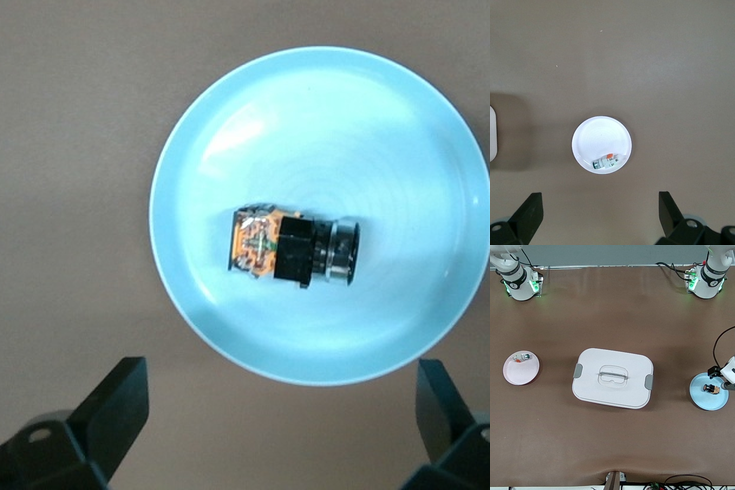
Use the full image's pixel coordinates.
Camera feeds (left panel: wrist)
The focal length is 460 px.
Q1. How far left or right of the fingertips is the blue plate at (x=426, y=123)?
A) left by 7cm
B) right by 7cm
A1. B)

Q2. Is the gripper going to be short of the blue plate at (x=426, y=123) even after moving 5.6cm in the direction it points?
A) No
B) Yes
A2. B)

